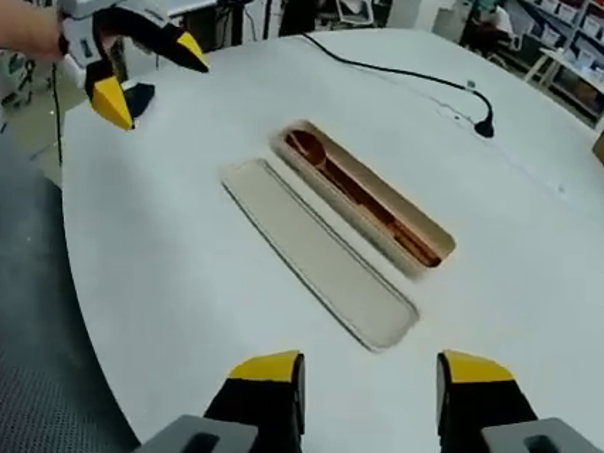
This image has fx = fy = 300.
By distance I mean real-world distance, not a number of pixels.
the spot at pixel (233, 160) distance from the spot at pixel (170, 230): 0.113 m
further back: the spot at pixel (170, 230) or the spot at pixel (470, 200): the spot at pixel (470, 200)
depth order the spot at pixel (233, 160) vs the spot at pixel (153, 94) - farther: the spot at pixel (153, 94)
